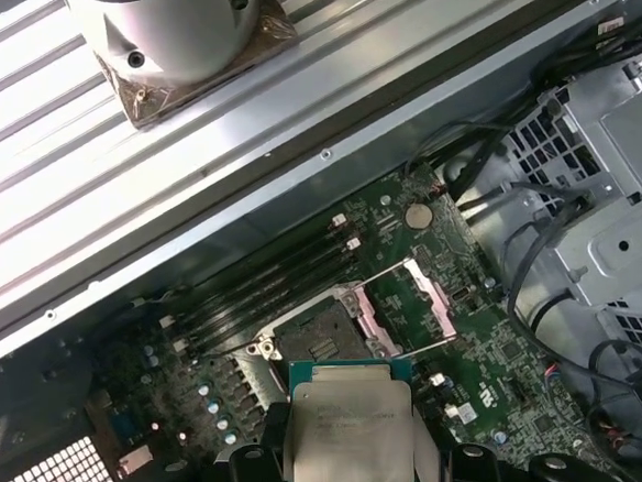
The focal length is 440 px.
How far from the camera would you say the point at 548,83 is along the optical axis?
0.29 m

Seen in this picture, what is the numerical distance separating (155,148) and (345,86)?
0.17 metres

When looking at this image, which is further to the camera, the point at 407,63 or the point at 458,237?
the point at 407,63

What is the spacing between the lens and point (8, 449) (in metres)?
0.22

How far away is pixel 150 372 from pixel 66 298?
0.533ft

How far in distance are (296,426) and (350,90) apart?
287mm

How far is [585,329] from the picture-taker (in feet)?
1.10

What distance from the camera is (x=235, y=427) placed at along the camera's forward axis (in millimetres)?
324

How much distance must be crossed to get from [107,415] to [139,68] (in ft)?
0.88

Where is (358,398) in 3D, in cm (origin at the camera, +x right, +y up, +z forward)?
(1.4, -5.7, 15.5)

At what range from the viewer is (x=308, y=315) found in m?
0.33

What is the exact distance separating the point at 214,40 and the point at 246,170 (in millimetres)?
197

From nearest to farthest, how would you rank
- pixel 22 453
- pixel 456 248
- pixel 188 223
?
pixel 188 223 < pixel 22 453 < pixel 456 248

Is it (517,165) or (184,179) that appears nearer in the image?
(517,165)

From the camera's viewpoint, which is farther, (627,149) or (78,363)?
(78,363)

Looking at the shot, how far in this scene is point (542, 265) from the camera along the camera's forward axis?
0.34 metres

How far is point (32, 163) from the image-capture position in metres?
0.38

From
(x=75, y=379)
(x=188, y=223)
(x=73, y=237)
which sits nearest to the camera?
(x=188, y=223)

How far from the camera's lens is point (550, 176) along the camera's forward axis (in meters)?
0.31

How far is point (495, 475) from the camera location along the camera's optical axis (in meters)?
0.10

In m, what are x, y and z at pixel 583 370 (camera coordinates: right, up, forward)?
(0.187, -0.092, 0.304)

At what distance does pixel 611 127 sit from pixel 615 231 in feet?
0.20

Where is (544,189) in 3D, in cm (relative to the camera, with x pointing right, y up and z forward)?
(16.7, 3.8, 32.2)
